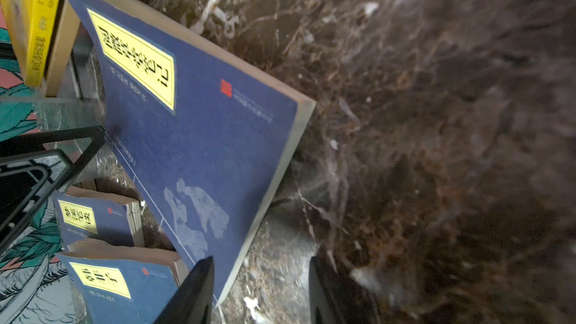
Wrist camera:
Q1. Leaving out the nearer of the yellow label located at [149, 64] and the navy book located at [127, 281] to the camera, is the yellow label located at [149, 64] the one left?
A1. No.

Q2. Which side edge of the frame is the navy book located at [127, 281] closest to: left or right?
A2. Left.

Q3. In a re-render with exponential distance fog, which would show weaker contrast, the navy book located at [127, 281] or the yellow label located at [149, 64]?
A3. The navy book.

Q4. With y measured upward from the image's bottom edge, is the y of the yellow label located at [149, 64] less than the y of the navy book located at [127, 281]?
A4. No.

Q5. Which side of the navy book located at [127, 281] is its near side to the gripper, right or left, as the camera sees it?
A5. Right.

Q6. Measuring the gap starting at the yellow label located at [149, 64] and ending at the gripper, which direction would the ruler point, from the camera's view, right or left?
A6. Right.

